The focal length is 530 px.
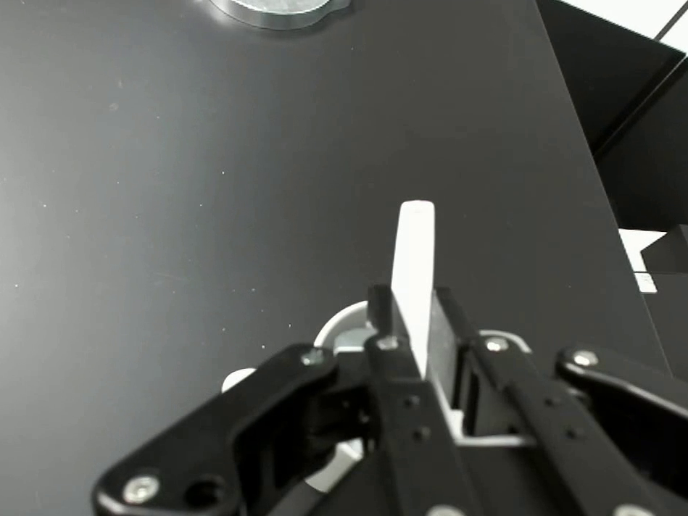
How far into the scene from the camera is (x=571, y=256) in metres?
0.50

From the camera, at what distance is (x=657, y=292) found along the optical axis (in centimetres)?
67.1

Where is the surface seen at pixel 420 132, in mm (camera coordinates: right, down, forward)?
(75, -124, 529)

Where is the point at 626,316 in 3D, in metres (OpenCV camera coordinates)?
(0.246, 0.051, 0.477)

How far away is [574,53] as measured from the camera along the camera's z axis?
1023 millimetres

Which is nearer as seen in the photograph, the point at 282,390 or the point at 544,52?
the point at 282,390

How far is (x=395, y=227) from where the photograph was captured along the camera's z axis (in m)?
0.46

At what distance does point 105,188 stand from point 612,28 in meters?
0.94

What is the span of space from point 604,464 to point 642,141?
113.5 cm

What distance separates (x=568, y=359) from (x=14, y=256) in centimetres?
37.3

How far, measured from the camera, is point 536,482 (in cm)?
8.8

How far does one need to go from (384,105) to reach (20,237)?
1.134 ft

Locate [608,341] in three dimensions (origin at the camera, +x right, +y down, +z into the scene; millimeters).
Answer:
(222, 71, 459)

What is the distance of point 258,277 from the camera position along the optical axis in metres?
0.41

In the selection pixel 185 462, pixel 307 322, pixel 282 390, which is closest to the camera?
pixel 185 462

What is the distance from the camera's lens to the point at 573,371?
0.12 metres

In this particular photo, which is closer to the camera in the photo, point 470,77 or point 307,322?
point 307,322

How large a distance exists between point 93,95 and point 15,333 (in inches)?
8.68

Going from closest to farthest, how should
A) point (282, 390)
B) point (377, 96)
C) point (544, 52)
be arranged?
point (282, 390), point (377, 96), point (544, 52)

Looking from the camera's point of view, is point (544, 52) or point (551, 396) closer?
point (551, 396)

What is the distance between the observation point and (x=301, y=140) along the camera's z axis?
485 millimetres

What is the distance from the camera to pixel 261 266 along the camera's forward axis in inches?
16.18

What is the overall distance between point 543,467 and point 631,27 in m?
1.18
